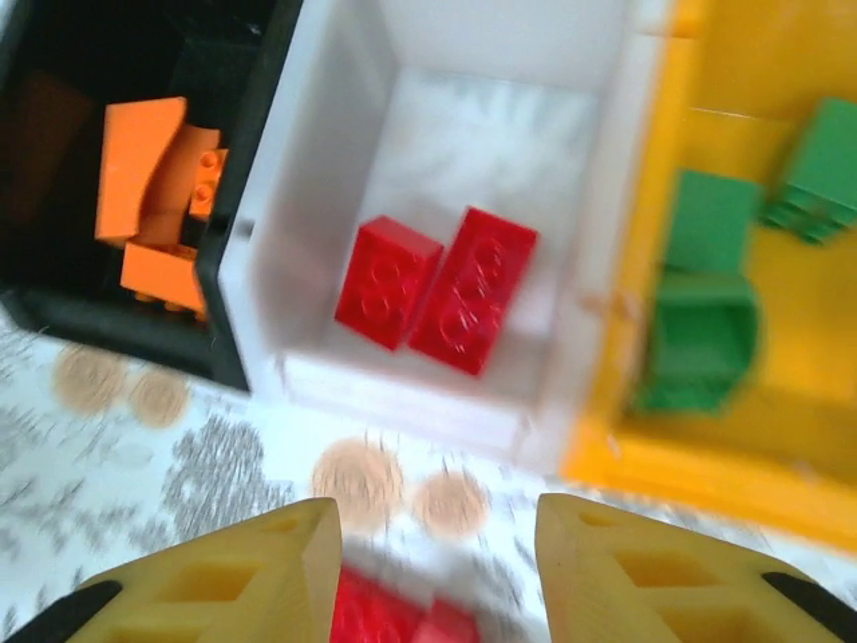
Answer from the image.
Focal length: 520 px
To get to the green lego near (715, 210), does the yellow container near (747, 66) need to travel up or down in the frame? Answer in JSON.
=> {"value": "down"}
Is the yellow container near (747, 66) left of the robot's gripper in this frame? Answer in JSON.
=> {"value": false}
Is it left or right that the green lego near (715, 210) needs to move in order to be horizontally centred in the image? Answer in JSON.
=> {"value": "left"}
